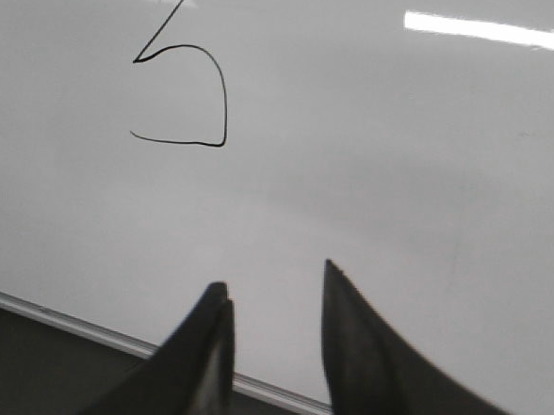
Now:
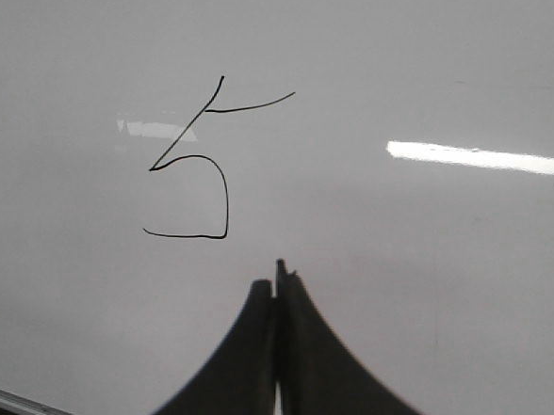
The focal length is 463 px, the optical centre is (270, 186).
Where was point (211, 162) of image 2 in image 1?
[206, 54]
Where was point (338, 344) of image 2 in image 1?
on the gripper
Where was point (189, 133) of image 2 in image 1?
[178, 16]
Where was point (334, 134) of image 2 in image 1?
[359, 21]
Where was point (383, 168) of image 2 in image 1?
[417, 68]
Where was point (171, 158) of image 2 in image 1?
[159, 47]
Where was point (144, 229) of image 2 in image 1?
[132, 132]
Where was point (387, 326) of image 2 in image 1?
[404, 249]
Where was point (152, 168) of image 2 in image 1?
[136, 60]
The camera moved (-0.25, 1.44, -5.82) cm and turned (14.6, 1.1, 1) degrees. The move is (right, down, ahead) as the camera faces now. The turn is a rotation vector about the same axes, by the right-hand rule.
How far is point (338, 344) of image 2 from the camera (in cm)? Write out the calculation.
Same point in image 1: it moves with the camera, so can't triangulate
Depth by eye: about 8.1 cm
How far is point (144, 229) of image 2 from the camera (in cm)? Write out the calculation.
Same point in image 1: (132, 132)
Lens distortion: small
With the camera's turn undone = (132, 132) rotated by (-14.6, -1.1, -1) degrees = (122, 253)
Disparity in y = 253 - 229 = 24 px
Pixels from centre = 253 - 186 = 67 px
Depth = (focal length * move down - pixels from centre * move ahead) / disparity = (463 * 1.44 - 67 * (-5.82)) / 24 = (666.72 - (-389.94)) / 24 = 1056.66 / 24 = 44.0 cm
